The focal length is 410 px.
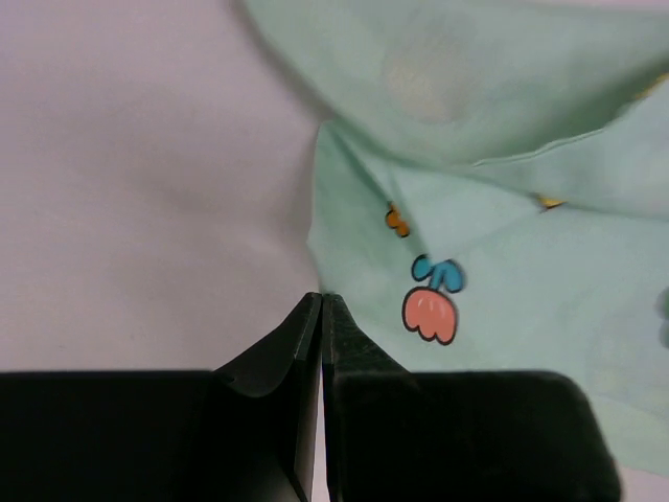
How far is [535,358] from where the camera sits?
7.75 inches

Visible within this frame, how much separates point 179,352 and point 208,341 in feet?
0.060

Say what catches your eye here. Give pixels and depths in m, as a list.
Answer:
- placemat (502,261): 0.184 m

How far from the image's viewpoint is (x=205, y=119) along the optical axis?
0.176 m

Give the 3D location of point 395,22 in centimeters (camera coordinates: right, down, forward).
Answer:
(2.3, -9.2, 15.9)

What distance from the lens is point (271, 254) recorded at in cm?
19.2

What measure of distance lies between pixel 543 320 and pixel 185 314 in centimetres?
17.4

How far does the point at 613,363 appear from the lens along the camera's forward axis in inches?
7.68

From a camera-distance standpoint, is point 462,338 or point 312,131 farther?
point 462,338

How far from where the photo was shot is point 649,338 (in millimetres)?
190

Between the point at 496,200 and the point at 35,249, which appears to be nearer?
the point at 496,200

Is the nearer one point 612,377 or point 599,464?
point 599,464

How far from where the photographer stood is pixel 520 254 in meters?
0.183

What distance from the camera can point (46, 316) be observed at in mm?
212

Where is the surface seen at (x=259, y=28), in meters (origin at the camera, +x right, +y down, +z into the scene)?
(-0.031, -0.092, 0.163)

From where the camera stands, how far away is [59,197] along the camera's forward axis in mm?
191

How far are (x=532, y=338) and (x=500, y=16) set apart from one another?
140 mm

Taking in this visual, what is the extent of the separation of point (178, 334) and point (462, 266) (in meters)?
0.145
